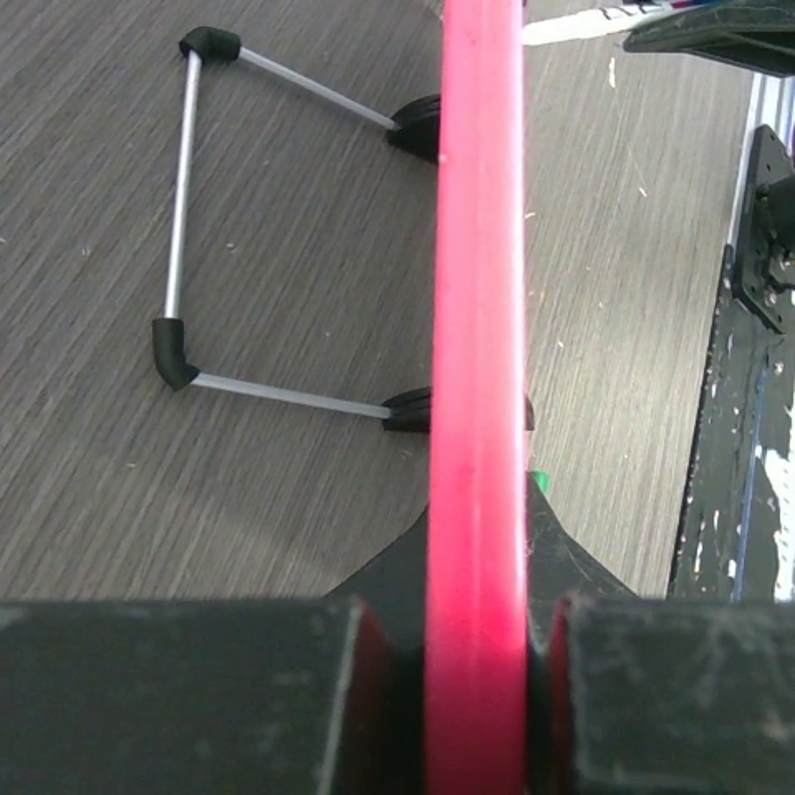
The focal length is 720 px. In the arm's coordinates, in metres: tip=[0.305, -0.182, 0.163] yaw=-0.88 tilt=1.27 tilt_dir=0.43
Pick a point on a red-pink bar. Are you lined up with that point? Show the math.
Red-pink bar: pixel (476, 567)
Where the gripper would land if lowered straight down: (227, 547)
Error right in the image ≈ -0.057 m, ignoring height (the point only appears right of the landing spot because of the viewpoint)
Error up in the image ≈ -0.023 m
Image right, in the arm's axes = (cos(yaw), sin(yaw)) = (cos(-0.88), sin(-0.88)) = (0.637, -0.771)
Image up, in the arm's axes = (-sin(yaw), cos(yaw)) = (0.771, 0.637)
Move = error right × image right + error up × image up = -0.057 × (0.637, -0.771) + (-0.023) × (0.771, 0.637) = (-0.054, 0.029) m
New position = tip + move = (0.305, -0.182) + (-0.054, 0.029) = (0.251, -0.153) m
Length of the move = √((-0.054)² + 0.029²) = 0.061 m
Lined up (within 0.02 m)? 0.061 ≥ 0.02, so no
